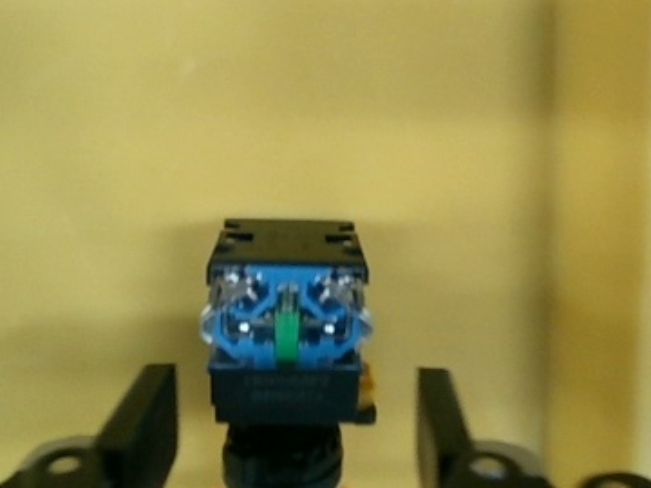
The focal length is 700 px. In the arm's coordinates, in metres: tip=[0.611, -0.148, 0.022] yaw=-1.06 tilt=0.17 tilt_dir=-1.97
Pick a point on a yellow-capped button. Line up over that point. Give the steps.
Yellow-capped button: at (284, 346)
Going straight down, the gripper lands at: (300, 403)
Error right in the image ≈ -0.003 m
Error up in the image ≈ 0.020 m
Image right, in the arm's axes = (cos(yaw), sin(yaw)) = (cos(-1.06), sin(-1.06)) = (0.489, -0.872)
Image up, in the arm's axes = (-sin(yaw), cos(yaw)) = (0.872, 0.489)
Move = error right × image right + error up × image up = -0.003 × (0.489, -0.872) + 0.020 × (0.872, 0.489) = (0.016, 0.012) m
New position = tip + move = (0.611, -0.148) + (0.016, 0.012) = (0.627, -0.136) m
Distance to move = √(0.016² + 0.012²) = 0.02000 m
Already lined up (within 0.02 m)? 0.02000 ≥ 0.02, so no
